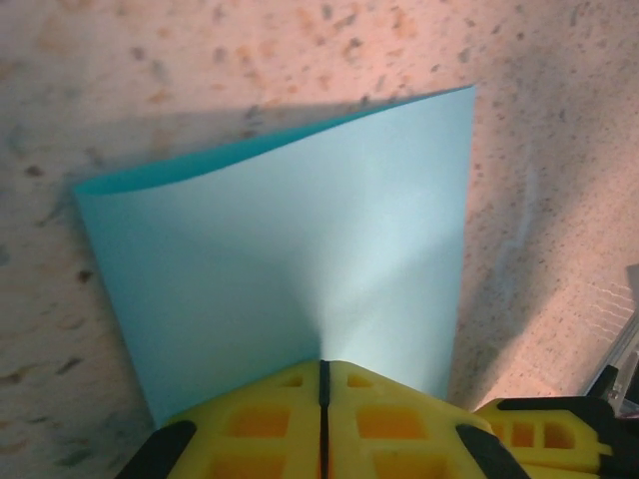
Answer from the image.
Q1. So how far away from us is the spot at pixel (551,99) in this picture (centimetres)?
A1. 13 cm

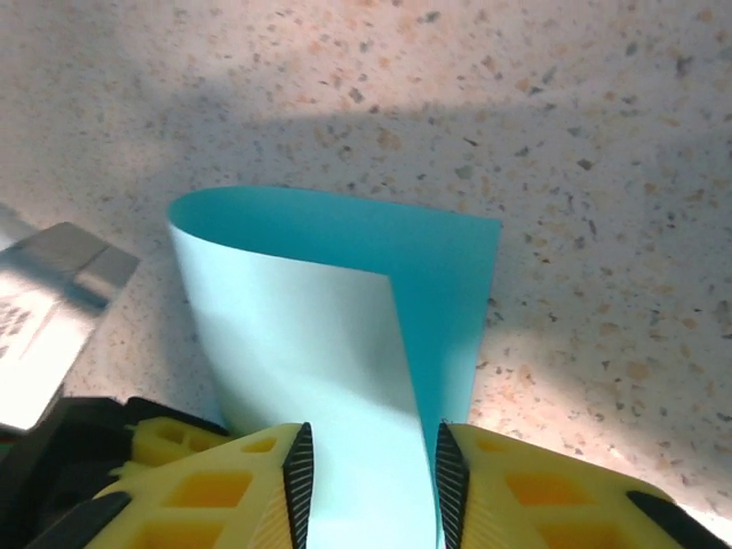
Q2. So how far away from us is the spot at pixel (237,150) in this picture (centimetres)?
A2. 16 cm

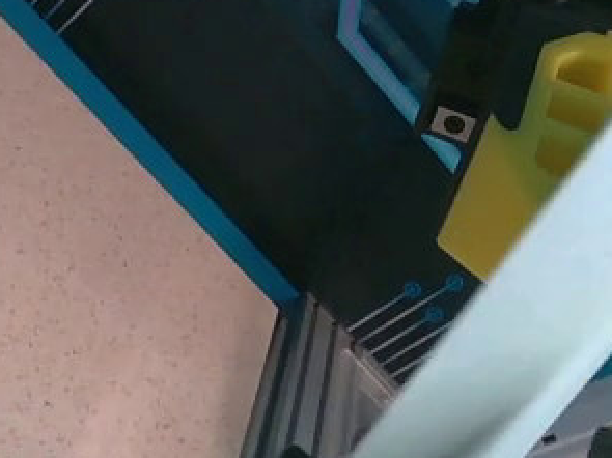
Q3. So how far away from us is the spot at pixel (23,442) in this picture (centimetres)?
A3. 47 cm

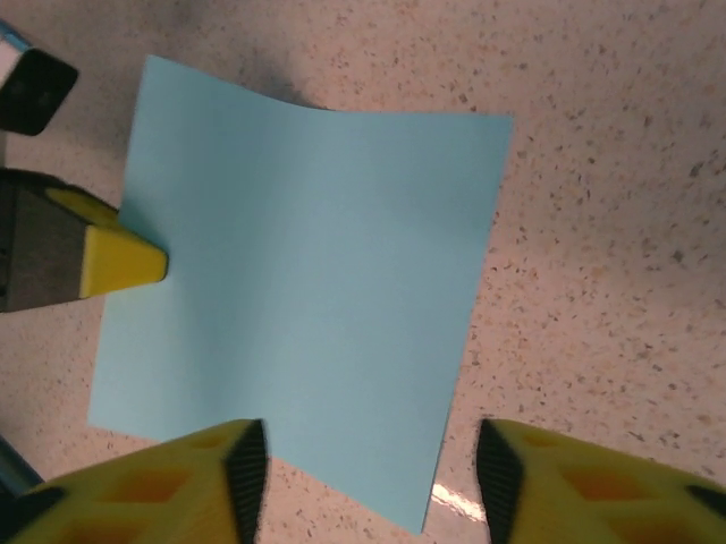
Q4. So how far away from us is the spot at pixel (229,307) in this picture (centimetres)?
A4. 24 cm

